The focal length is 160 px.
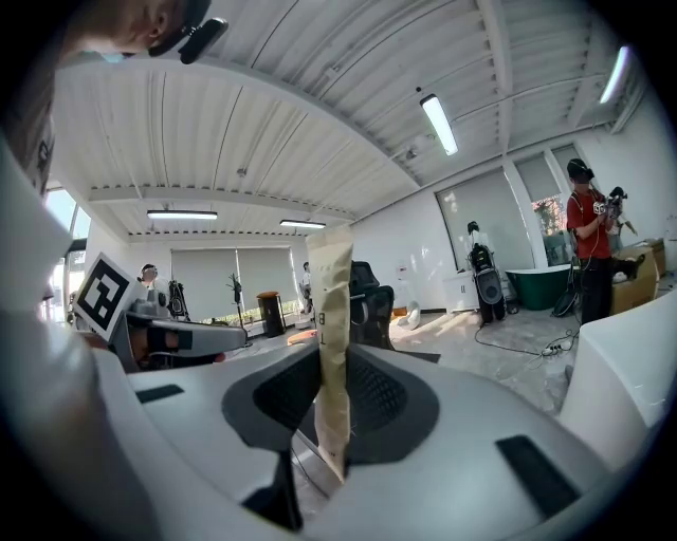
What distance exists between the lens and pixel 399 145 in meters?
2.004

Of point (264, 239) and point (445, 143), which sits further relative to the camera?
point (264, 239)

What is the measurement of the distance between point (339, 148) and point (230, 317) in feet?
14.601

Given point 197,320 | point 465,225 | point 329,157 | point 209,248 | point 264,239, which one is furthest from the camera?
point 264,239

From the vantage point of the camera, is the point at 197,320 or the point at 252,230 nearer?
the point at 197,320

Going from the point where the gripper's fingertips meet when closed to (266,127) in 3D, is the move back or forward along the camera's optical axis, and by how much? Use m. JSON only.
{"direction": "forward", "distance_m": 1.248}

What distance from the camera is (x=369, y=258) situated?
4.218 metres

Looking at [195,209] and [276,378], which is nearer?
[276,378]

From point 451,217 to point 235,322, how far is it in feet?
18.700

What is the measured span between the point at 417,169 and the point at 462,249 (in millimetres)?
1855

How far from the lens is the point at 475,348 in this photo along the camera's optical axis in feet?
4.660

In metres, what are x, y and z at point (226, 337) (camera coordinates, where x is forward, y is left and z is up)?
(0.143, 0.119, -0.074)

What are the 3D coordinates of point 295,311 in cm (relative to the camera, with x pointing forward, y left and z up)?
(468.8, 129.5, -131.8)

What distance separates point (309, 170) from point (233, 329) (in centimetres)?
274.4

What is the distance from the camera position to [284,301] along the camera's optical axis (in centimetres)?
457.5

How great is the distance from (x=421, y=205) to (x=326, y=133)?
257.7 cm

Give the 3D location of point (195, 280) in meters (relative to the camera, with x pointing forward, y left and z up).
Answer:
(3.234, 3.604, -0.316)

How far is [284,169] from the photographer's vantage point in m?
2.164

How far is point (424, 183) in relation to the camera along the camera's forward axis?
2.994 m

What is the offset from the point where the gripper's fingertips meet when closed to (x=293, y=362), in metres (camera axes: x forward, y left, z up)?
(-0.033, 0.016, 0.004)

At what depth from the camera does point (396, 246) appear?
3707mm

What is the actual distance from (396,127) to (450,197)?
2.039m

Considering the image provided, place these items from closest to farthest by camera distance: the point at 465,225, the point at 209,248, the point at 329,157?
the point at 329,157, the point at 465,225, the point at 209,248

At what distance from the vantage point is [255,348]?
304.3 cm

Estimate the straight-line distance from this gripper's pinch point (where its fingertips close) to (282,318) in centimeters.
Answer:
451.3

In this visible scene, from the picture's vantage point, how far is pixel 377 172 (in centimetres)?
265.1

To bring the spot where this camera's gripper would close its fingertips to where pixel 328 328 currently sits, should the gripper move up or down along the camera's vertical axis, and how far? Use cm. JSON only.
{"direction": "up", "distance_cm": 1.9}
